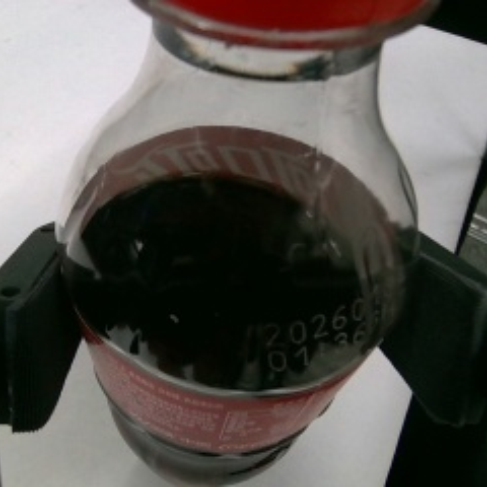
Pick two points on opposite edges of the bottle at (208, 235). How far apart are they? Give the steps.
Physical size ≈ 6.8 cm
Opposite edges: (57, 225), (416, 249)
Apparent size = sqrt((416 - 57)^2 + (249 - 225)^2) = 360 px
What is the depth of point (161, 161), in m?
0.067
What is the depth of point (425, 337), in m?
0.087
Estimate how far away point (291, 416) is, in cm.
8.3
